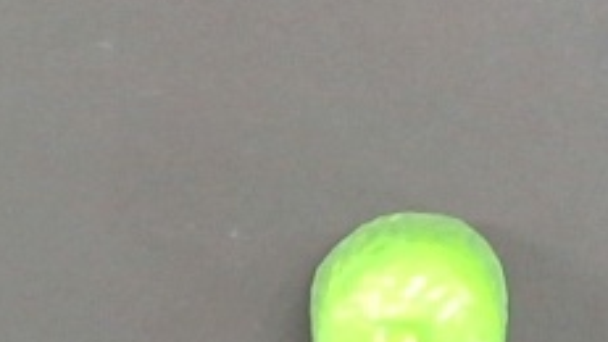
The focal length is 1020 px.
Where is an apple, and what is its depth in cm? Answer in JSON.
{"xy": [409, 324], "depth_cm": 31.6}
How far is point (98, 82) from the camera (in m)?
0.385
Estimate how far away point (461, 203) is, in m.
0.381
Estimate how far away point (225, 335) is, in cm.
39.3
